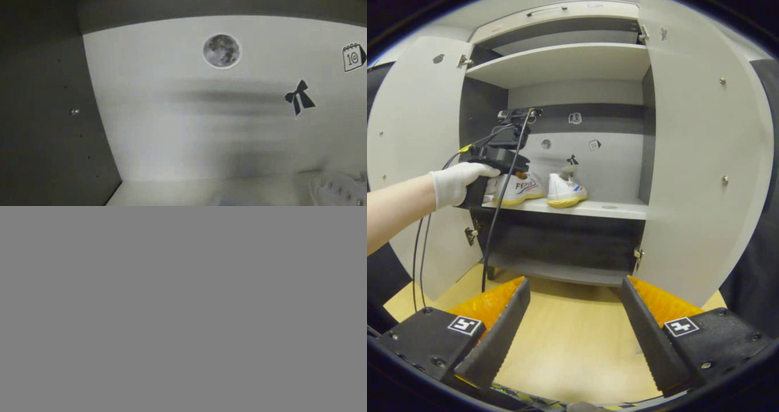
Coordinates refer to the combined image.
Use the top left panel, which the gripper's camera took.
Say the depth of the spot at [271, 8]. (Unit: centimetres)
20.5 cm
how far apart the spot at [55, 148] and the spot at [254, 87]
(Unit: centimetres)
21.7 cm
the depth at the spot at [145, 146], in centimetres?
28.0 cm
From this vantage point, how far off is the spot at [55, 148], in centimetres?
18.6 cm
